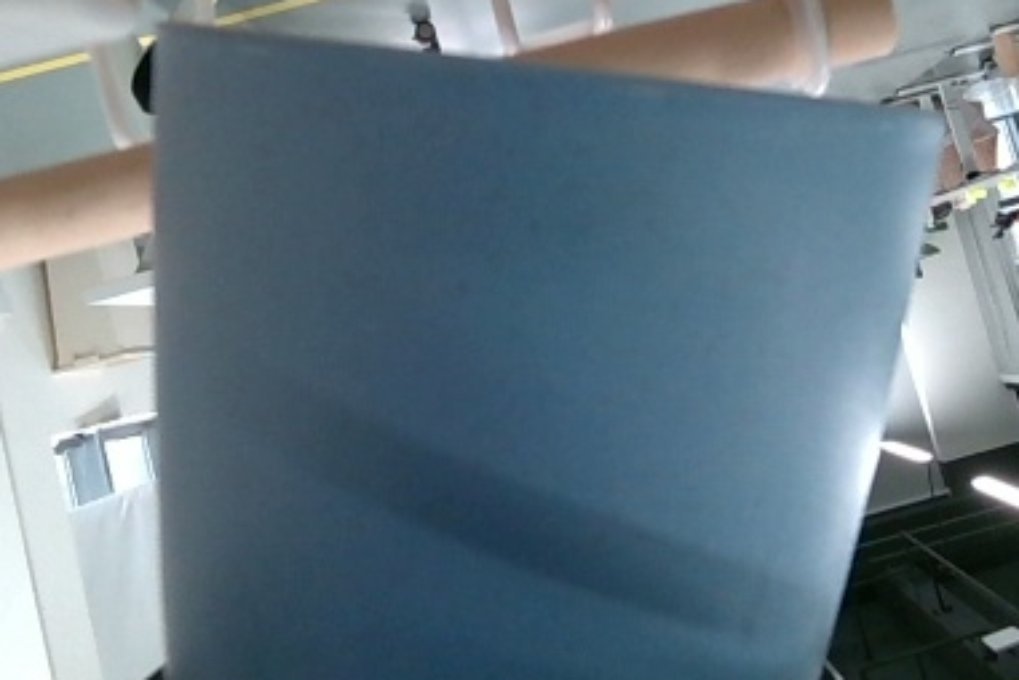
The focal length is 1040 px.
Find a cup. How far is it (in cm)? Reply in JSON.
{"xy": [506, 448], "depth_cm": 7.8}
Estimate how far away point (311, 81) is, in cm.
7.4
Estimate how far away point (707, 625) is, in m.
0.087
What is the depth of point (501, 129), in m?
0.072
